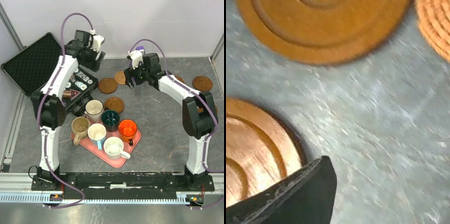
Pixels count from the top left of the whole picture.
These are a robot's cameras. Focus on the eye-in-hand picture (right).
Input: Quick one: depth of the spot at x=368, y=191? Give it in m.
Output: In this image, the depth of the spot at x=368, y=191 is roughly 0.258 meters.
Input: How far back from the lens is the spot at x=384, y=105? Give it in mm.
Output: In camera coordinates, the spot at x=384, y=105 has a depth of 260 millimeters.
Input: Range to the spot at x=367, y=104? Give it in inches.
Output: Seen from the camera, the spot at x=367, y=104 lies at a depth of 10.4 inches.
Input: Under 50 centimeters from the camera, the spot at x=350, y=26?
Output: yes
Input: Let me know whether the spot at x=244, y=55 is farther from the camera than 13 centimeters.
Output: yes
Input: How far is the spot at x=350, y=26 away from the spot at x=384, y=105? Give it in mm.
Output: distance from the spot at x=350, y=26 to the spot at x=384, y=105 is roughly 51 millimeters
